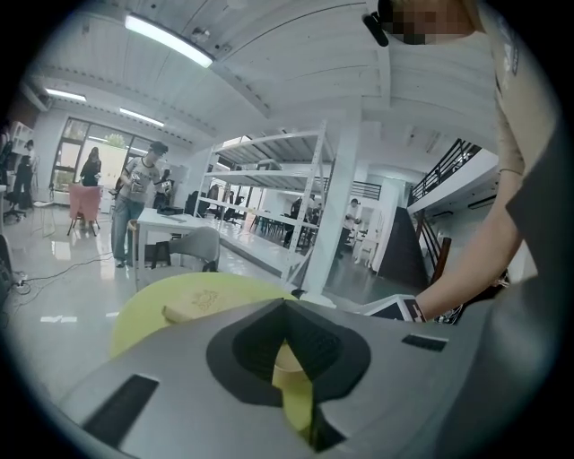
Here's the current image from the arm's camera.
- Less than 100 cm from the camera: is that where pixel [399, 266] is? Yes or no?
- No
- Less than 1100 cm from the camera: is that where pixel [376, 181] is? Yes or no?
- Yes
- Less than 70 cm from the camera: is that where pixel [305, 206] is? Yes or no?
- No
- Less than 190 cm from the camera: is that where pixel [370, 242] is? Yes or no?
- No
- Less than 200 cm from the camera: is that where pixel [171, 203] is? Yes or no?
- No
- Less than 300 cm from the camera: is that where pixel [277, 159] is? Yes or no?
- Yes
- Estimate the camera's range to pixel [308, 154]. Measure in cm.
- The depth is 155 cm.
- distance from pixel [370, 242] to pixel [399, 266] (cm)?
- About 100 cm.
